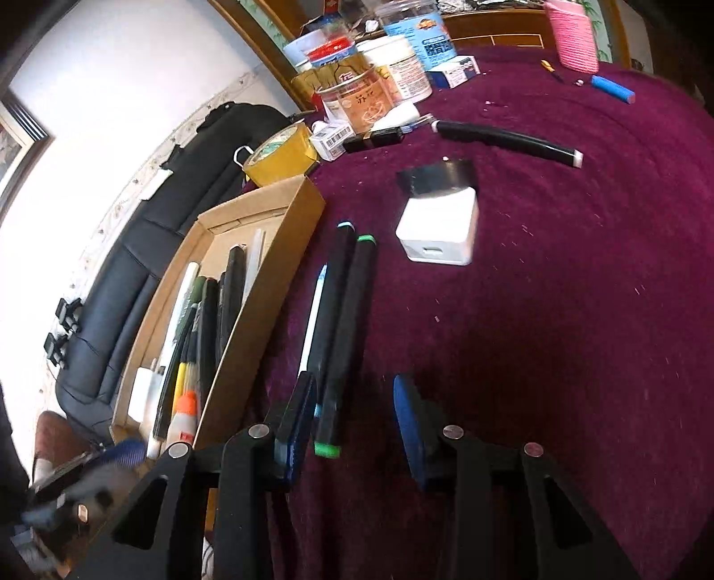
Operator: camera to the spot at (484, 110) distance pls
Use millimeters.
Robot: 229 millimeters
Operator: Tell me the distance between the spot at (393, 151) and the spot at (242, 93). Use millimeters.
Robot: 1625 millimeters
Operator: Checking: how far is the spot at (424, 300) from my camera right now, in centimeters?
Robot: 16.0 centimeters
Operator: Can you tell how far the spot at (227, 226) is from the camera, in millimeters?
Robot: 317 millimeters
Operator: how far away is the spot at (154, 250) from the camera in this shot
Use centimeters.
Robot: 88.9 centimeters
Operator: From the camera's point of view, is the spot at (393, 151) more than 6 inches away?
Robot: Yes
